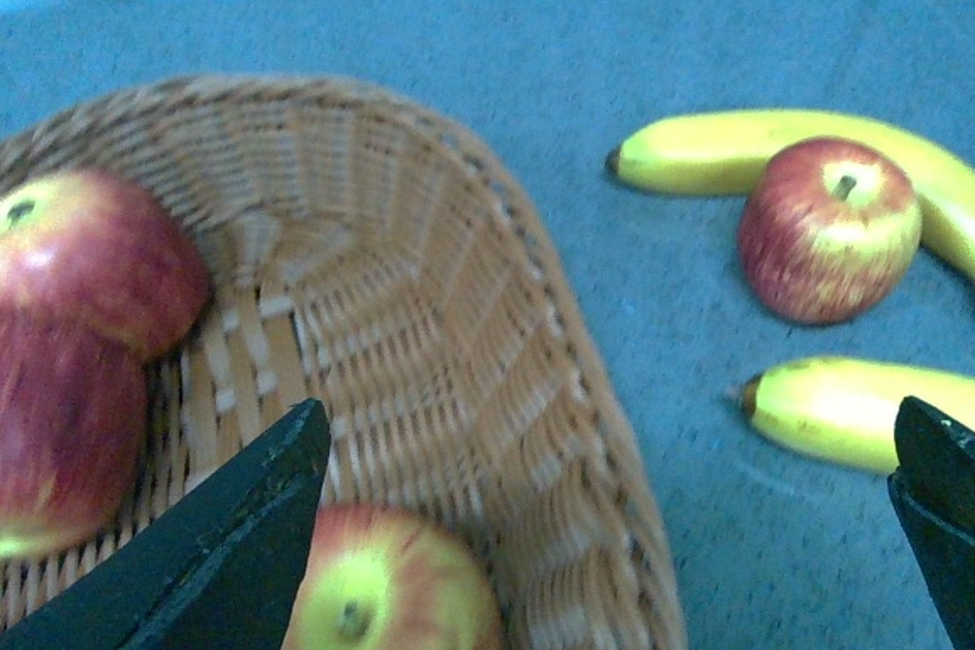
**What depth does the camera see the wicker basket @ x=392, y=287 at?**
281 millimeters

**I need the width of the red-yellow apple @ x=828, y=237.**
64 millimeters

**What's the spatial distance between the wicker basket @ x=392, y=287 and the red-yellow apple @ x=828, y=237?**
172 millimeters

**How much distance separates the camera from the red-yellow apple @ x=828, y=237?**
245 millimeters

